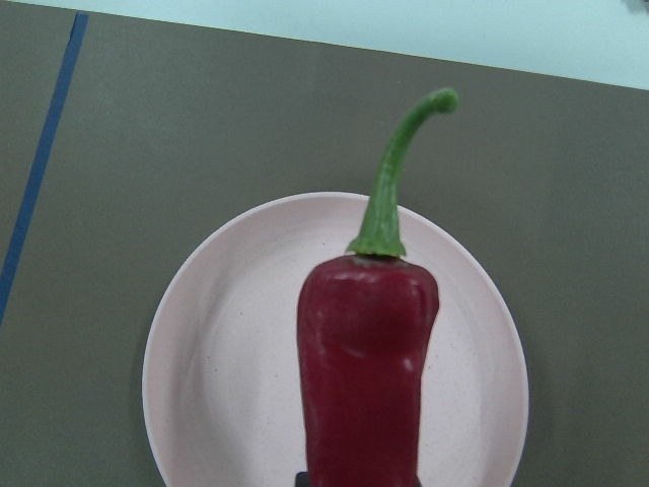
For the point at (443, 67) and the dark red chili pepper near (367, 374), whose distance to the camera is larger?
the point at (443, 67)
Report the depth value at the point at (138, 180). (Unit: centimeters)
~30.4 cm
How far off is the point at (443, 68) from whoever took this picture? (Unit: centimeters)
~28.4 cm
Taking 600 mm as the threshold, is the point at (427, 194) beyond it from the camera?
no
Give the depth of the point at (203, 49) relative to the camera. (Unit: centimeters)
~30.8 cm
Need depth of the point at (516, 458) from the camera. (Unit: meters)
~0.232 m
